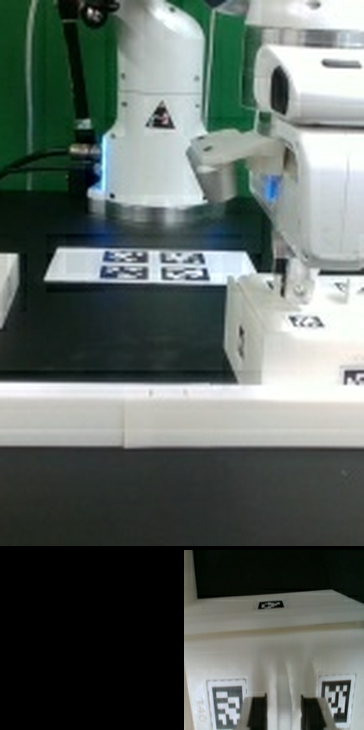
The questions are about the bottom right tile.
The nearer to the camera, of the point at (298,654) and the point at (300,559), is the point at (298,654).
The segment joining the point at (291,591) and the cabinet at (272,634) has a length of 7 cm.
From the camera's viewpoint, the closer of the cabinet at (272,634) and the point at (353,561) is the cabinet at (272,634).
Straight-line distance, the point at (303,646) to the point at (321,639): 1 cm.
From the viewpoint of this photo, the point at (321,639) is 8 cm away.
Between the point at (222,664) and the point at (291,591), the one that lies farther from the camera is the point at (291,591).
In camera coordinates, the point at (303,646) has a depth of 8 cm.
